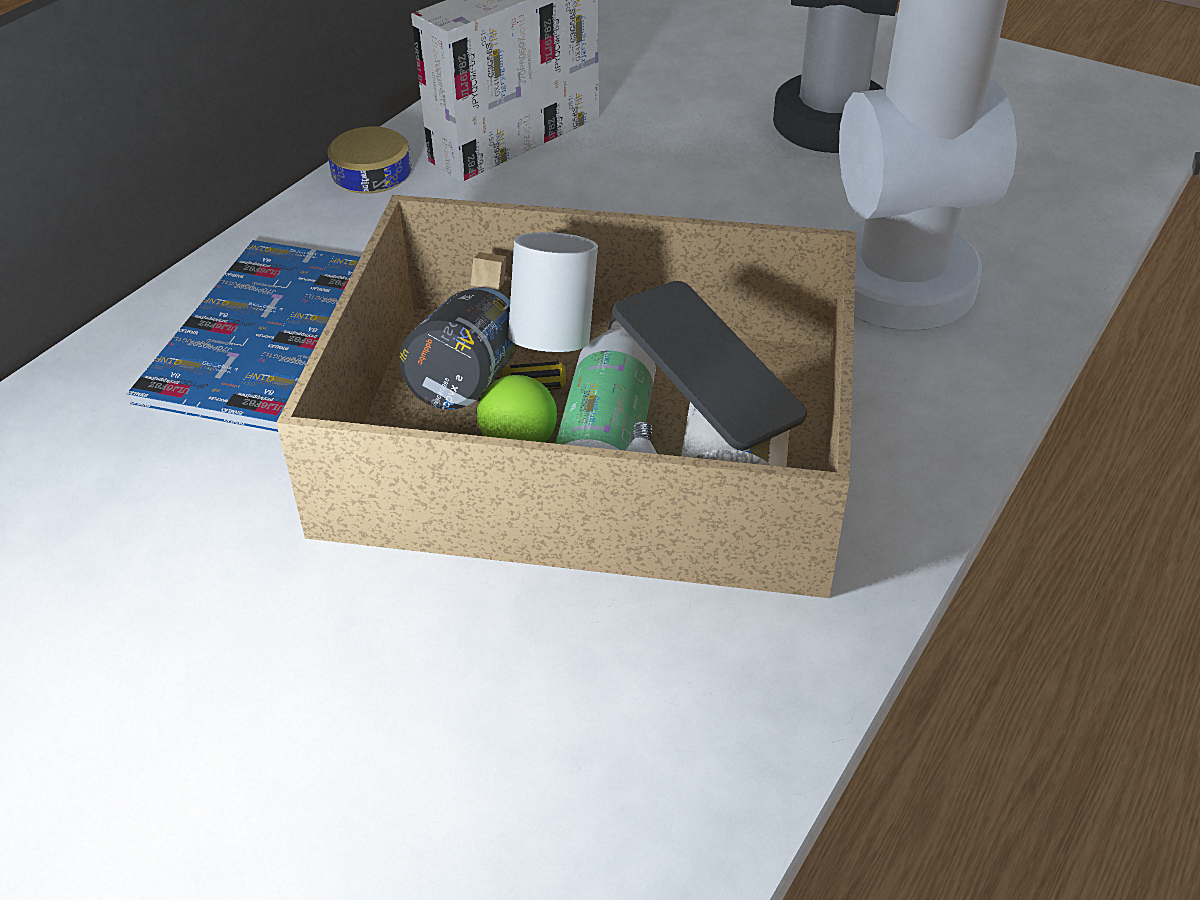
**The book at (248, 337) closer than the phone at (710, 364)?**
no

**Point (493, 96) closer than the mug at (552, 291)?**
no

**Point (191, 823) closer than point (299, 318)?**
yes

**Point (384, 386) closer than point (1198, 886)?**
yes

